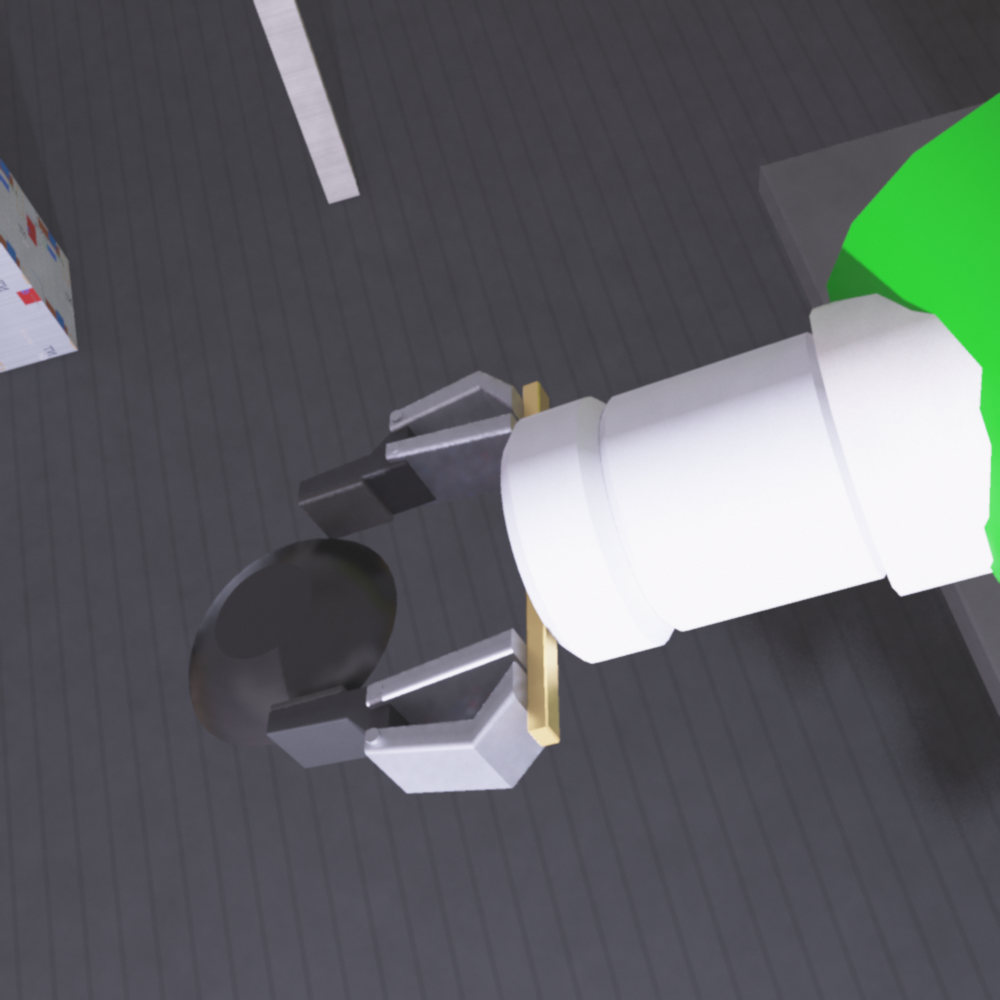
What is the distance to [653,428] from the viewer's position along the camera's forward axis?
1.200 ft

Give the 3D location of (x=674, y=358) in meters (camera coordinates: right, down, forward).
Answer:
(0.215, -0.174, 1.657)

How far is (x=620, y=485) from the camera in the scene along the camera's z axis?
363 mm

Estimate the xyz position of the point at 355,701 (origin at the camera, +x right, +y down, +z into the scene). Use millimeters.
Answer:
(-42, 58, 387)

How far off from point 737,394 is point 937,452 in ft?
0.181

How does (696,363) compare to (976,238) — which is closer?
(976,238)

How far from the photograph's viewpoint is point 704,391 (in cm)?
36.6

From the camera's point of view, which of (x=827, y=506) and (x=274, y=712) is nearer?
(x=827, y=506)

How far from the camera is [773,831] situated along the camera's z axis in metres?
1.369

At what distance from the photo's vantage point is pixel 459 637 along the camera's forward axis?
151.9cm

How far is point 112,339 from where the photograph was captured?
1.794m

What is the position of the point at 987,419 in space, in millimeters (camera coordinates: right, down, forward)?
(118, -19, 325)

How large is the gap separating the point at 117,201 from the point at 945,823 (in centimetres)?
136.2

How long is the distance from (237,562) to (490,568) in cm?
30.6

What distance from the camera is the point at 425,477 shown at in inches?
17.68

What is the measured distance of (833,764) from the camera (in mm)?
1393

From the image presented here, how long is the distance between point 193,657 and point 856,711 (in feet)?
3.596

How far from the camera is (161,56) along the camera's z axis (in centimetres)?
204.3

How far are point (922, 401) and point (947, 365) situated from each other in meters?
0.011

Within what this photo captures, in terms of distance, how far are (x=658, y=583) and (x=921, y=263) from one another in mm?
107

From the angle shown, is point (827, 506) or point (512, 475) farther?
point (512, 475)

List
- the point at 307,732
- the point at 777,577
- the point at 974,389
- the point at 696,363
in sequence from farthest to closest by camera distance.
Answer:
the point at 696,363, the point at 307,732, the point at 777,577, the point at 974,389

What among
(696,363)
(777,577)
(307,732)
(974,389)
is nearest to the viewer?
(974,389)
